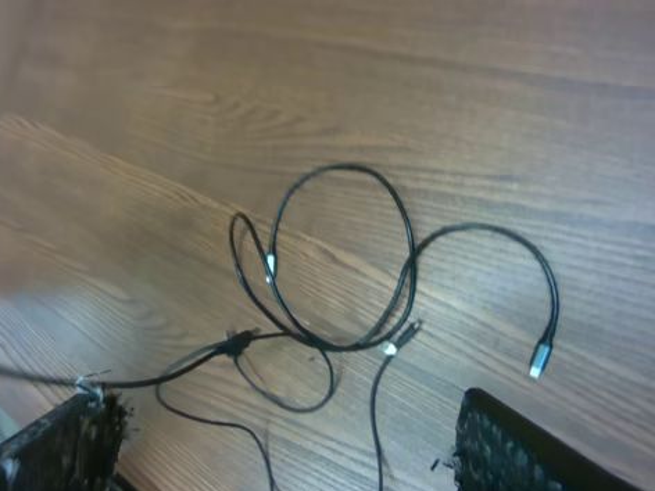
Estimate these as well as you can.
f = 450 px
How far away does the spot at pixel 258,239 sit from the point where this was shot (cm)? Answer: 50.7cm
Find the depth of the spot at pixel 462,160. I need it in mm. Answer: 429mm
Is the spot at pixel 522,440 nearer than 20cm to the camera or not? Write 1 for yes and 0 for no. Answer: 1
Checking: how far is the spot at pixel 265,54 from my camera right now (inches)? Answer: 21.2in
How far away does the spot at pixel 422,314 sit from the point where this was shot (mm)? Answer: 425mm
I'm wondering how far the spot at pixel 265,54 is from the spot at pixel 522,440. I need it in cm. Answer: 54.4cm
